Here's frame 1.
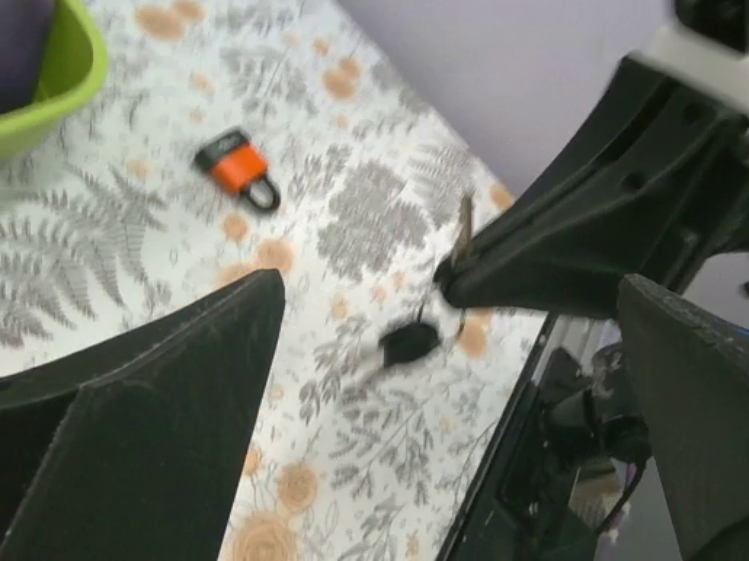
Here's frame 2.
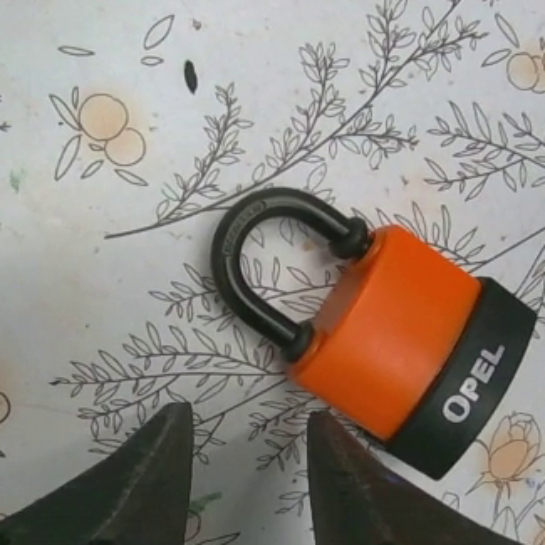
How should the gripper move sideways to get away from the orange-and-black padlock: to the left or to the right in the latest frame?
left
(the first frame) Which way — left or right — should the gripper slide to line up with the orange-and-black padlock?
left
